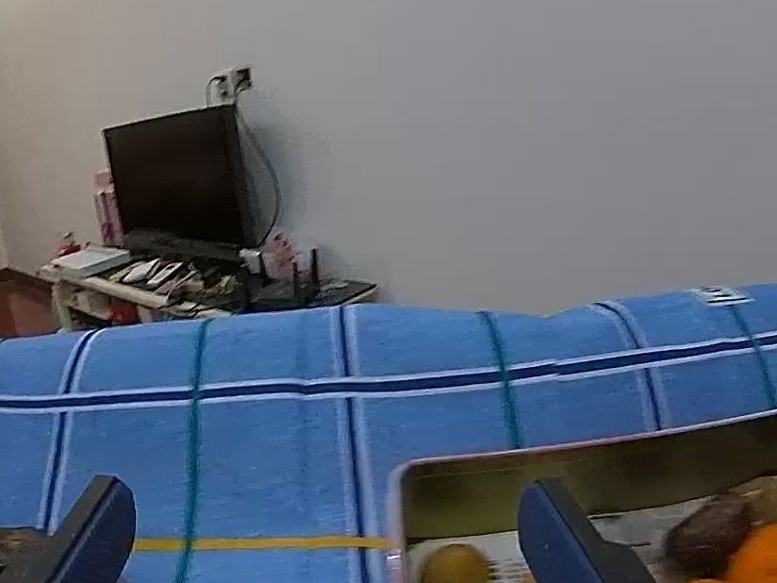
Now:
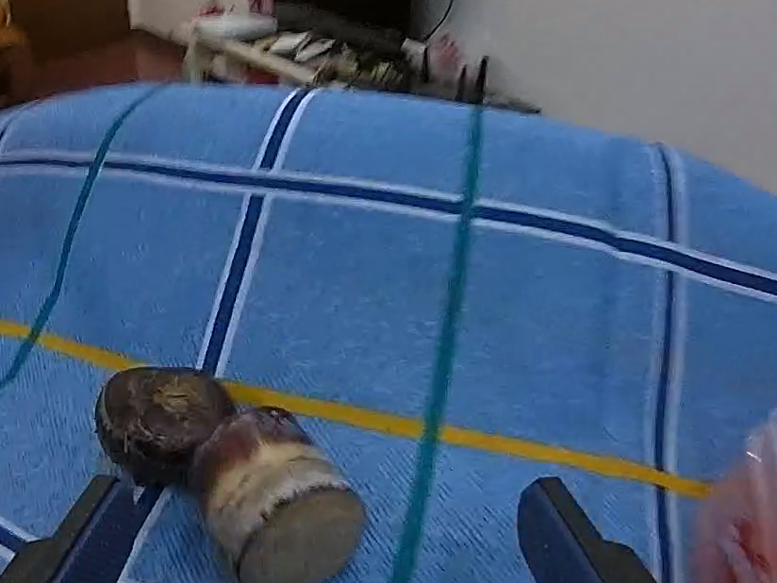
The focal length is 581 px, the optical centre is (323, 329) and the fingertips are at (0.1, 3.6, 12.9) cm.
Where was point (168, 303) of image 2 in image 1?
[16, 491]
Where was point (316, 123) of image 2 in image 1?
[97, 355]
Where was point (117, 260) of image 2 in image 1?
out of view
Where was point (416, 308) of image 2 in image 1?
[171, 467]
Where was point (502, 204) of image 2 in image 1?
[221, 384]
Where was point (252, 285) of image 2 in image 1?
[65, 471]
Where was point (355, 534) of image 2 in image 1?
out of view
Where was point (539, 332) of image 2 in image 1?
[256, 464]
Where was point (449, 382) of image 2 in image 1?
[196, 511]
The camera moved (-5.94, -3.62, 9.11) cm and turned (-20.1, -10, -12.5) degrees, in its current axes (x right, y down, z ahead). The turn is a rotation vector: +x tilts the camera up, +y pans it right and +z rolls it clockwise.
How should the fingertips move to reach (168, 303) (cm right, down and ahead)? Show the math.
In image 1: (16, 491)
Lens distortion: too large to triangulate
Depth by eye: about 20.7 cm
Right of the camera: about -5.7 cm
Down from the camera: about -0.9 cm
Offset = (right, down, depth) - fingertips = (-5.7, -0.9, 20.7) - (0.1, 3.6, 12.9) = (-5.8, -4.5, 7.8) cm
Would the fingertips close on that exact spot? no
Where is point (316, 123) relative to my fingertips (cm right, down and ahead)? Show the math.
In image 1: (97, 355)
Lens distortion: too large to triangulate
Depth by eye: about 22.4 cm
Right of the camera: about -0.3 cm
Down from the camera: about -8.3 cm
Offset = (right, down, depth) - fingertips = (-0.3, -8.3, 22.4) - (0.1, 3.6, 12.9) = (-0.4, -11.9, 9.5) cm
Would the fingertips close on that exact spot? no
